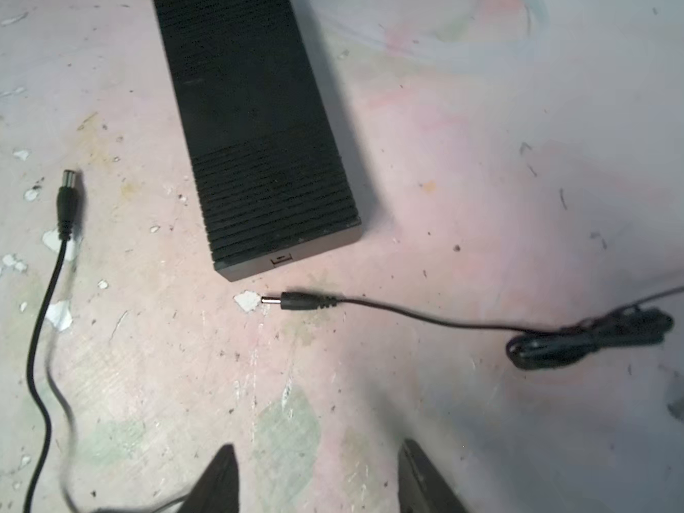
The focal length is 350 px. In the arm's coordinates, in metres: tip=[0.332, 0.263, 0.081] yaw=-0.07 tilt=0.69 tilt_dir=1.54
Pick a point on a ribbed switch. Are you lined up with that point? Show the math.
Ribbed switch: pixel (255, 117)
Where the gripper would land if it went straight down: (314, 411)
Offset right in the picture ≈ -0.026 m
Offset up in the picture ≈ 0.125 m
Picture right, in the arm's axes = (cos(yaw), sin(yaw)) = (cos(-0.07), sin(-0.07)) = (0.998, -0.070)
Picture up, in the arm's axes = (-sin(yaw), cos(yaw)) = (0.070, 0.998)
Move = offset right × picture right + offset up × picture up = -0.026 × (0.998, -0.070) + 0.125 × (0.070, 0.998) = (-0.017, 0.127) m
Goal = tip + move = (0.332, 0.263) + (-0.017, 0.127) = (0.315, 0.390) m
Distance to move = √((-0.017)² + 0.127²) = 0.128 m
Lined up (within 0.02 m)? 0.128 ≥ 0.02, so no
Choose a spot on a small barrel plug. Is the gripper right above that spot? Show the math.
Small barrel plug: pixel (300, 302)
Where the gripper would land if it went straight down: (314, 411)
Offset right in the picture ≈ -0.006 m
Offset up in the picture ≈ 0.047 m
Picture right, in the arm's axes = (cos(yaw), sin(yaw)) = (cos(-0.07), sin(-0.07)) = (0.998, -0.070)
Picture up, in the arm's axes = (-sin(yaw), cos(yaw)) = (0.070, 0.998)
Move = offset right × picture right + offset up × picture up = -0.006 × (0.998, -0.070) + 0.047 × (0.070, 0.998) = (-0.003, 0.047) m
Goal = tip + move = (0.332, 0.263) + (-0.003, 0.047) = (0.329, 0.310) m
Distance to move = √((-0.003)² + 0.047²) = 0.047 m
Lined up (within 0.02 m)? 0.047 ≥ 0.02, so no
